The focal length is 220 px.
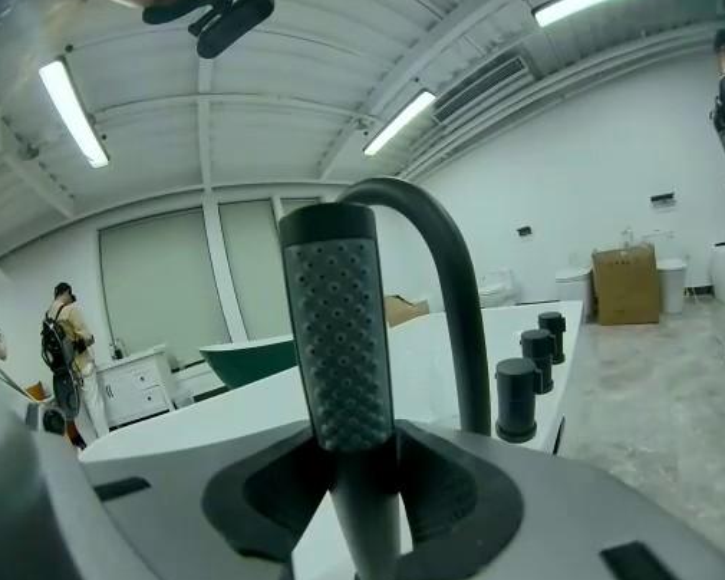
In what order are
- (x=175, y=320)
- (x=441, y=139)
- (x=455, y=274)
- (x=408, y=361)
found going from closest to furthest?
(x=455, y=274) < (x=408, y=361) < (x=175, y=320) < (x=441, y=139)

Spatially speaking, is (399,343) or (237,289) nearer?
(399,343)

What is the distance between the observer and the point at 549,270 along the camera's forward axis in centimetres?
232.0

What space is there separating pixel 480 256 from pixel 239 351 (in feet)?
10.961

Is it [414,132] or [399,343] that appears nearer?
[399,343]

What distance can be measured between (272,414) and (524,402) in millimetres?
727

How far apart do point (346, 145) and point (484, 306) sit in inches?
107.60

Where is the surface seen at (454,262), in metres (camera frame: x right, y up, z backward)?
(0.058, 0.018, -0.131)

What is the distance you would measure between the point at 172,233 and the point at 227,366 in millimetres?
2382

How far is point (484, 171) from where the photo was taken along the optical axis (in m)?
2.754

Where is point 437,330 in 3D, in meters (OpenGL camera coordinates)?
(0.372, -0.200, -1.030)

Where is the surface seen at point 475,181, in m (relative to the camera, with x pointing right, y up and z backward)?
(1.682, 1.647, -2.894)

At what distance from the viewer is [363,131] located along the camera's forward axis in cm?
250.0

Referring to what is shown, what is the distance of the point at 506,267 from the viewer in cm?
281.0

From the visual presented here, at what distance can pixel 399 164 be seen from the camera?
12.191 feet

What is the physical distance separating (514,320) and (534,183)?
2.668 meters

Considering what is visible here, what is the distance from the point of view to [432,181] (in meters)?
3.510

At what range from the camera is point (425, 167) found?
3401mm

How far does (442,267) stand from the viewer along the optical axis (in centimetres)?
13.6

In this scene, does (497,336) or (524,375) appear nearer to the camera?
(524,375)

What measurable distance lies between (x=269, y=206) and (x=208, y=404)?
10.840 feet

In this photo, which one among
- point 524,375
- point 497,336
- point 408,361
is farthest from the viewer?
point 408,361

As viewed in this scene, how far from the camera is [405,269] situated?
4.238 m
